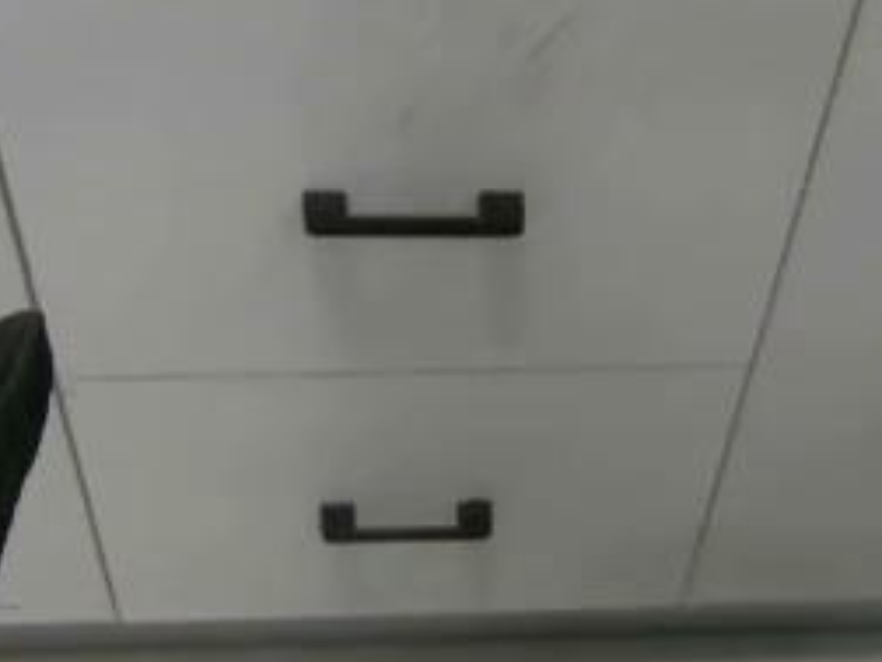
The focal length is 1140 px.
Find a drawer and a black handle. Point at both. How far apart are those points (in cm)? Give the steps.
Drawer: at (610, 96), depth ≈ 50.3 cm
Black handle: at (495, 222), depth ≈ 52.6 cm
Offset in the image plane ≈ 7.2 cm
Depth offset = 52.6 - 50.3 = 2.3 cm
Distance = sqrt(offset in the image plane^2 + depth offset^2) = sqrt(7.2^2 + 2.3^2) = 7.6 cm
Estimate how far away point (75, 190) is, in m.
0.523
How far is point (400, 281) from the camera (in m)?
0.567
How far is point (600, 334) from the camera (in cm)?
59.7
